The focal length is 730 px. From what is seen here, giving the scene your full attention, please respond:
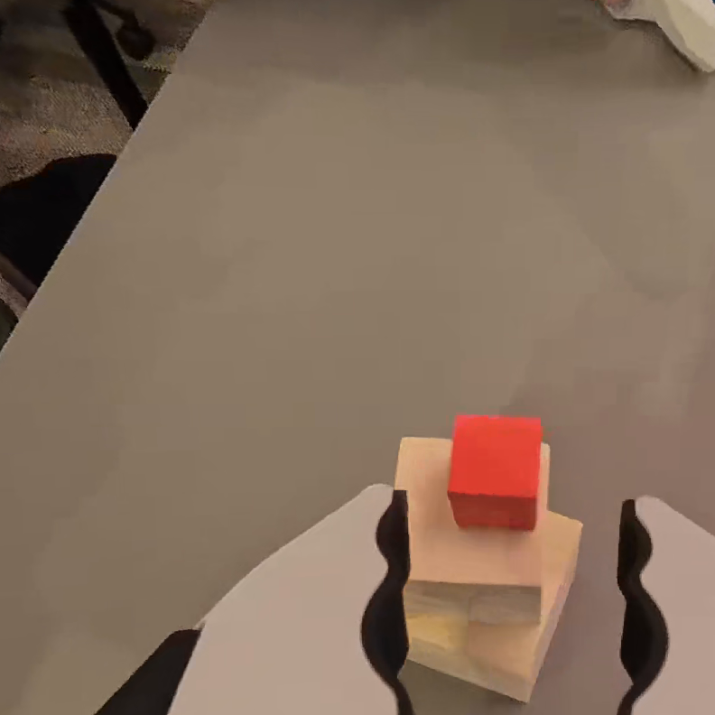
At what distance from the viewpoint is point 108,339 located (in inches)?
13.85

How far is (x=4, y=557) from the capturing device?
30.1cm

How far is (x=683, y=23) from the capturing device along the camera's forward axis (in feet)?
1.148

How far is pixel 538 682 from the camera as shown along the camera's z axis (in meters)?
0.225

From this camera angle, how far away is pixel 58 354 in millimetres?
352

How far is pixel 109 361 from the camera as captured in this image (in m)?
0.345

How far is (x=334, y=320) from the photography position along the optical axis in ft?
1.094

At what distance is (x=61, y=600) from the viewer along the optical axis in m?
0.285

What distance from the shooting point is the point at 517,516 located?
161 mm
